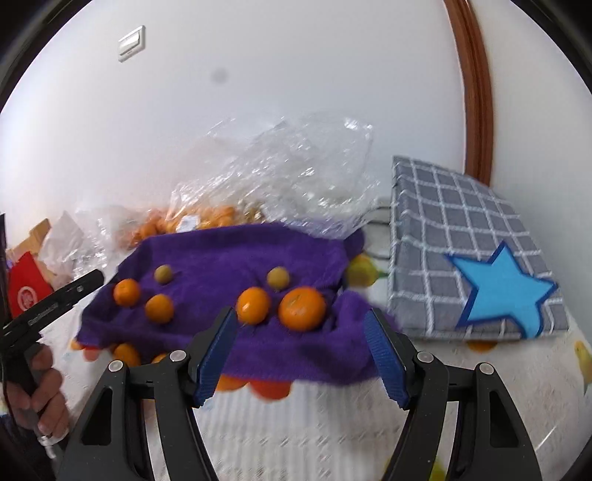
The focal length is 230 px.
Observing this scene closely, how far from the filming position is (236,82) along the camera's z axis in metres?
0.36

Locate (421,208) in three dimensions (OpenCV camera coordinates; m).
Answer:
(0.169, -0.061, 0.281)

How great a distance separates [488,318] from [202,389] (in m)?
0.22

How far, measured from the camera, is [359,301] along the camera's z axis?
0.18 metres

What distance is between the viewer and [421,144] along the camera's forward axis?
424 millimetres

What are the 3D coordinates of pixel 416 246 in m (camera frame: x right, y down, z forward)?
(0.139, -0.007, 0.248)

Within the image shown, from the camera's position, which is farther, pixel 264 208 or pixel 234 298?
pixel 264 208

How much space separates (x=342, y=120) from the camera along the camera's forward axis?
0.821 ft

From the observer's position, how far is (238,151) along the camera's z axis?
40.7 cm

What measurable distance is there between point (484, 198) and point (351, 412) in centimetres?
36.7

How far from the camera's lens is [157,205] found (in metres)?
0.51

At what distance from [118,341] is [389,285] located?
0.30 meters

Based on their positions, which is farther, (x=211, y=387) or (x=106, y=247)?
(x=106, y=247)

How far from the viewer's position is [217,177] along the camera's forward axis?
1.376ft

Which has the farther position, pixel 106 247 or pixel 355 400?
pixel 106 247

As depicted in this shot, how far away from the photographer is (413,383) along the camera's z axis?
62mm

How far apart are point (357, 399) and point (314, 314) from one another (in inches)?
3.20

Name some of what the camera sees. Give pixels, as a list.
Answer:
- wall switch (132, 44)
